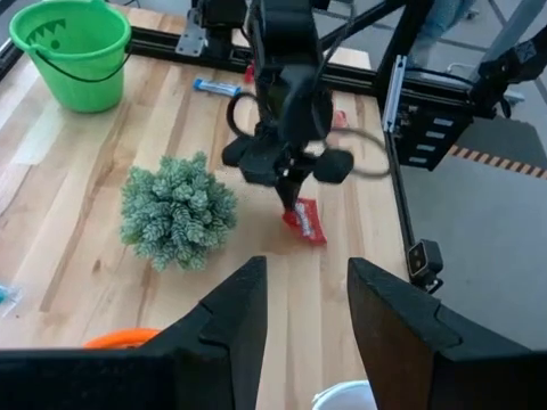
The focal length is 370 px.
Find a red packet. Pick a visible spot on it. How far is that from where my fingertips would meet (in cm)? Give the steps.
Where the fingertips would meet: pixel (309, 272), depth ≈ 11.0 cm
Red packet: pixel (301, 220), depth ≈ 57.1 cm
Ahead = object depth - fingertip depth = 57.1 - 11.0 = 46.1 cm
Right of the fingertips ≈ 3.0 cm
Down from the fingertips ≈ -0.1 cm
Distance = √(ahead² + right² + down²) = √(46.1² + 3.0² + (-0.1)²) = 46.2 cm
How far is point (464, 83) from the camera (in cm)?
87.3
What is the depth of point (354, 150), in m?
0.706
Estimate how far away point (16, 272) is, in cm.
46.2
